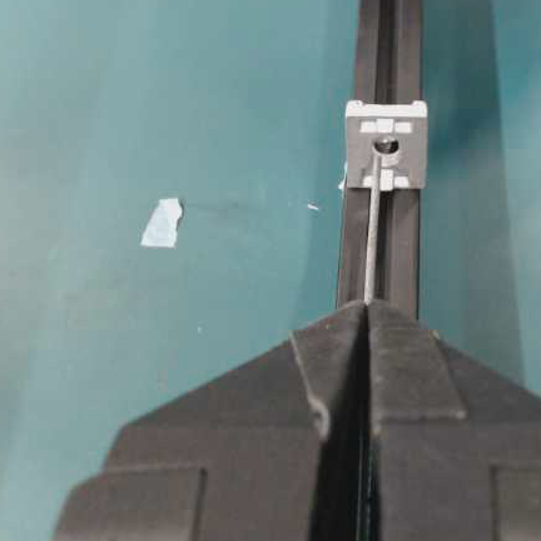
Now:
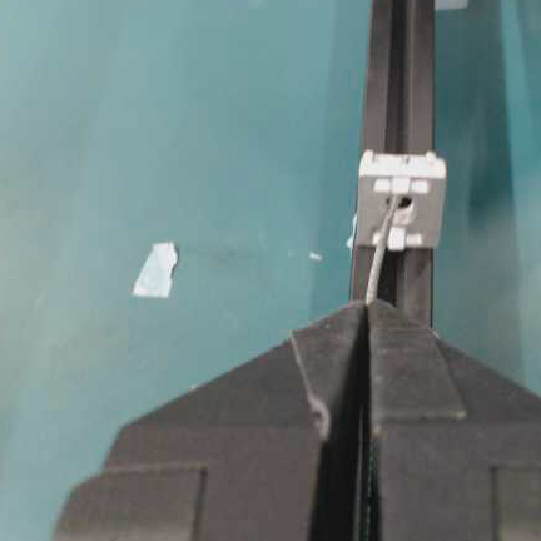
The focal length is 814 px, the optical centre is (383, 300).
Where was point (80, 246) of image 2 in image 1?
[90, 202]
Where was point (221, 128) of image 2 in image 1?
[221, 89]
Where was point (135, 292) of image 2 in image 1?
[143, 242]
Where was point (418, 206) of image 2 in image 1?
[405, 147]
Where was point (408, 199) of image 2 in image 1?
[396, 143]
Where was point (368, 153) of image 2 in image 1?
[357, 102]
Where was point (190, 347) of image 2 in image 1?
[196, 293]
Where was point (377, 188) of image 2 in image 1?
[364, 129]
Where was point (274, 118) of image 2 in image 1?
[272, 78]
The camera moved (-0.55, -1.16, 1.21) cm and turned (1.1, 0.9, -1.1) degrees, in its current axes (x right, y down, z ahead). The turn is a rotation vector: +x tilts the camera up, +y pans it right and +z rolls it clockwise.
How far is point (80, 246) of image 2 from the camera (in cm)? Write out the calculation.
Match in image 1: (90, 202)
Lens distortion: small
With the camera's turn undone = (90, 202) rotated by (-1.1, -0.9, 1.1) degrees = (78, 212)
Shift in y = 212 - 246 = -34 px
Pixels from centre = 212 - 300 = -88 px
Depth = (focal length * move down - pixels from centre * move ahead) / shift = (814 * (-1.16) - (-88) * 1.21) / (-34) = (-944.24 - (-106.48)) / (-34) = -837.76 / (-34) = 24.6 cm
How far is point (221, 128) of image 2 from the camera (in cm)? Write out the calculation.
Match in image 1: (221, 89)
Lens distortion: small
With the camera's turn undone = (221, 89) rotated by (-1.1, -0.9, 1.1) degrees = (212, 102)
Shift in y = 102 - 128 = -26 px
Pixels from centre = 102 - 300 = -198 px
Depth = (focal length * move down - pixels from centre * move ahead) / shift = (814 * (-1.16) - (-198) * 1.21) / (-26) = (-944.24 - (-239.58)) / (-26) = -704.66 / (-26) = 27.1 cm
